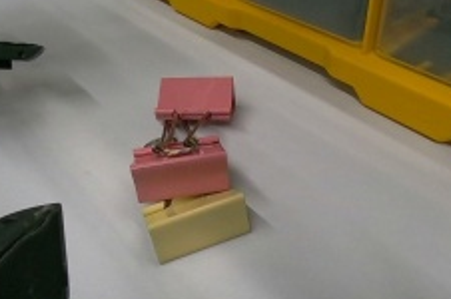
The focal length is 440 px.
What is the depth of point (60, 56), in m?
0.320
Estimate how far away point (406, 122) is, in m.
0.230
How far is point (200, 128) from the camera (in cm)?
24.6
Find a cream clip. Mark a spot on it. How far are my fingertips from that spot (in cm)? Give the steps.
Where the fingertips would meet: pixel (267, 210), depth ≈ 11.2 cm
Cream clip: pixel (198, 224), depth ≈ 17.9 cm
Forward = object depth − fingertip depth = 17.9 − 11.2 = 6.7 cm
Right of the fingertips ≈ -2.3 cm
Down from the fingertips ≈ 0.9 cm
Total distance = √(forward² + right² + down²) = √(6.7² + (-2.3)² + 0.9²) = 7.1 cm
